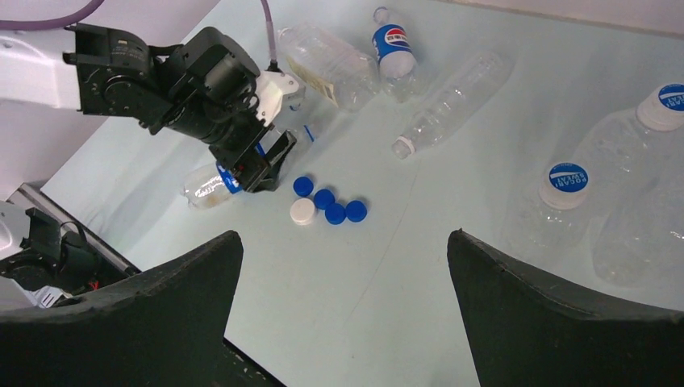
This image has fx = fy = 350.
Q: What advance is still needed to bring the fingertips level with the bottle at 456,100? Round it.
A: 34 cm.
Q: What's the distance from the claw tips to the blue cap at 302,185? Round it.
A: 39 cm.
Q: remaining TCP advance to the white cap at 661,109? Round it.
A: 13 cm.
Q: Check whether the white cap at 661,109 lies right of the TCP. Write 1 for yes and 0 for no.
A: 1
